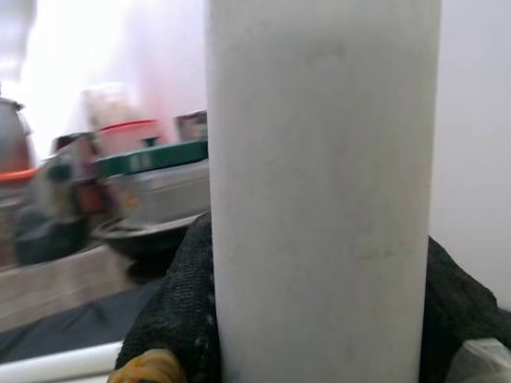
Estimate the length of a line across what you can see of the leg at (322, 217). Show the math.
Actual size ~ 3.5 cm
Opposite edges: (212, 217), (429, 217)
Size in pixels = 429 - 212 = 217 px
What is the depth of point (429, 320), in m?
0.062
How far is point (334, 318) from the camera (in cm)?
5.4
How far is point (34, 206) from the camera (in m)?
1.028
